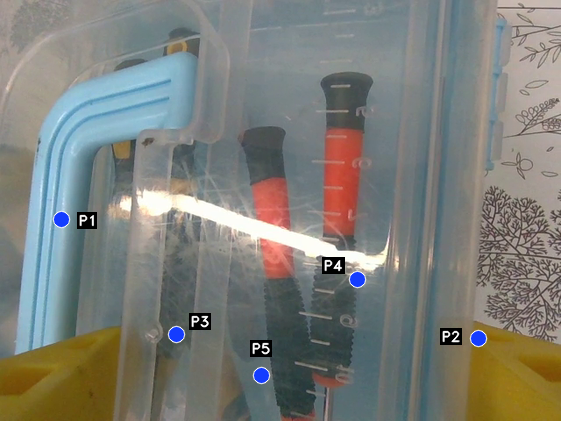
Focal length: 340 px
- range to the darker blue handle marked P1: 9.8 cm
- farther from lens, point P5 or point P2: point P5
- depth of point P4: 10.4 cm
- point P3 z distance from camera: 9.8 cm
